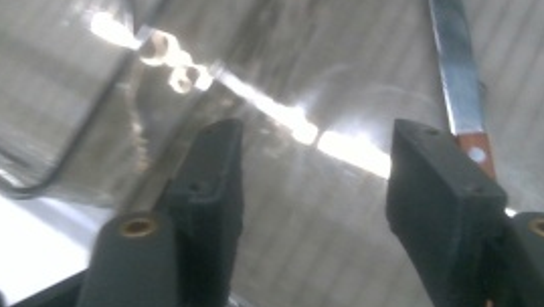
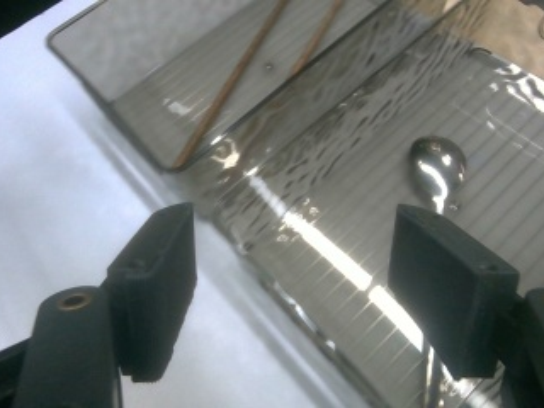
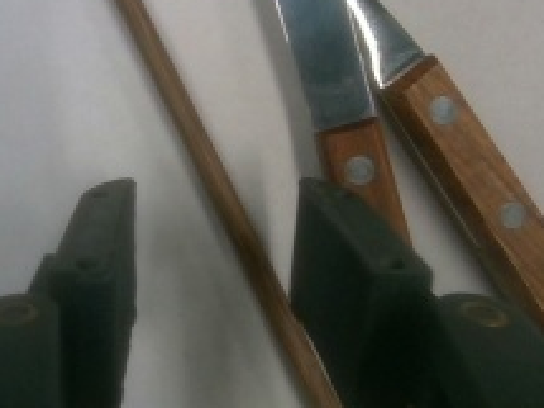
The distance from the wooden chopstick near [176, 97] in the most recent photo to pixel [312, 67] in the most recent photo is 30 mm.
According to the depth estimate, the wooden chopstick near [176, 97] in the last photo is 118 mm from the camera.
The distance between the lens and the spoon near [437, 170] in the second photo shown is 256 mm.
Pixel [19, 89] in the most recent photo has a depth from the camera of 110 mm.
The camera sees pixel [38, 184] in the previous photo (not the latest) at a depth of 288 mm.
